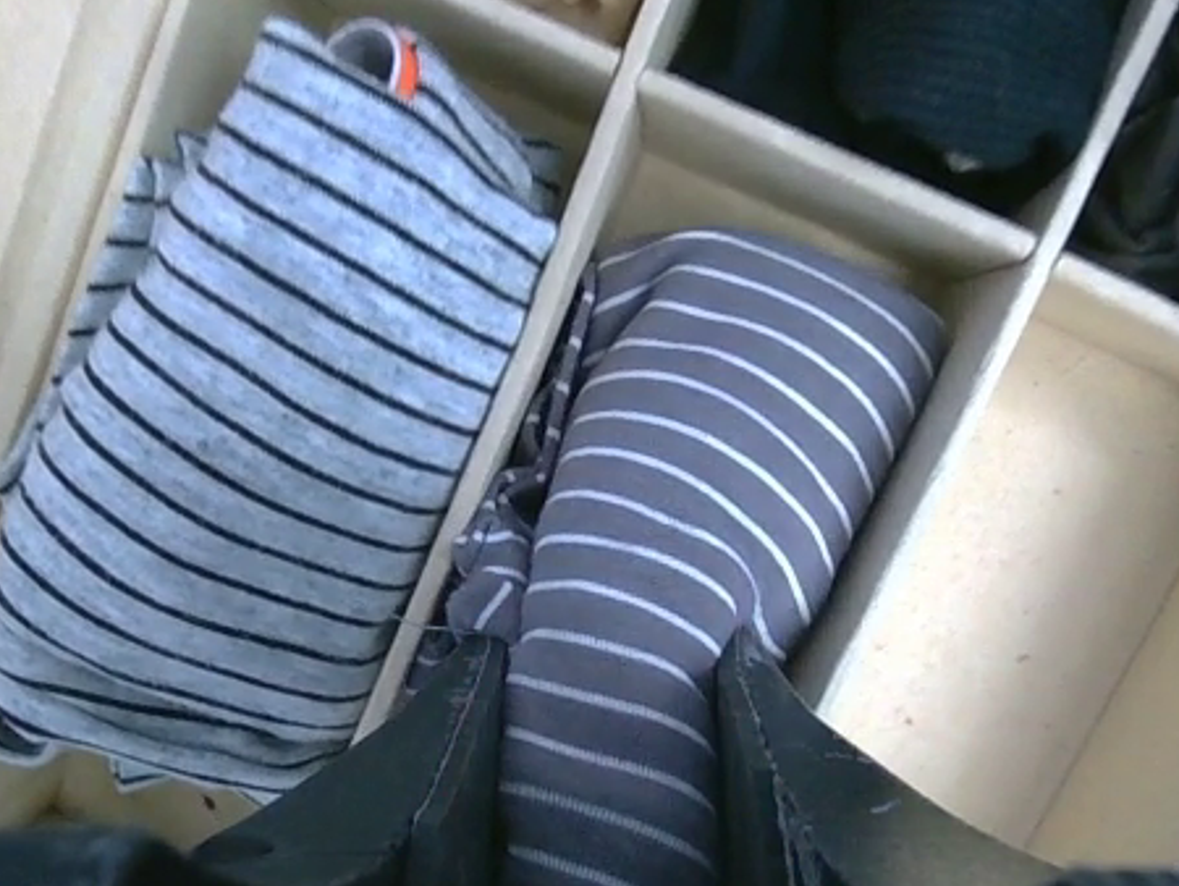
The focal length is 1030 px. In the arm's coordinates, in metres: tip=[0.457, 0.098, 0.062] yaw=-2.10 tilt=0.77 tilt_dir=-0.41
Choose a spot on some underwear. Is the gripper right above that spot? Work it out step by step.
Underwear: pixel (713, 528)
Spot straight below the gripper: (614, 657)
Offset right in the image ≈ 0.015 m
Offset up in the image ≈ 0.020 m
Image right, in the arm's axes = (cos(yaw), sin(yaw)) = (cos(-2.10), sin(-2.10)) = (-0.505, -0.863)
Image up, in the arm's axes = (-sin(yaw), cos(yaw)) = (0.863, -0.505)
Move = offset right · image right + offset up · image up = 0.015 · (-0.505, -0.863) + 0.020 · (0.863, -0.505) = (0.010, -0.023) m
New position = tip + move = (0.457, 0.098) + (0.010, -0.023) = (0.467, 0.075) m
Distance to move = √(0.010² + (-0.023)²) = 0.025 m
Lined up (within 0.02 m)? 0.025 ≥ 0.02, so no
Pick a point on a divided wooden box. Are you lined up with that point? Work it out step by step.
Divided wooden box: pixel (1120, 577)
Spot straight below the gripper: (614, 657)
Offset right in the image ≈ 0.084 m
Offset up in the image ≈ 0.007 m
Image right, in the arm's axes = (cos(yaw), sin(yaw)) = (cos(-2.10), sin(-2.10)) = (-0.505, -0.863)
Image up, in the arm's axes = (-sin(yaw), cos(yaw)) = (0.863, -0.505)
Move = offset right · image right + offset up · image up = 0.084 · (-0.505, -0.863) + 0.007 · (0.863, -0.505) = (-0.036, -0.076) m
New position = tip + move = (0.457, 0.098) + (-0.036, -0.076) = (0.421, 0.022) m
Distance to move = √((-0.036)² + (-0.076)²) = 0.084 m
Lined up (within 0.02 m)? 0.084 ≥ 0.02, so no
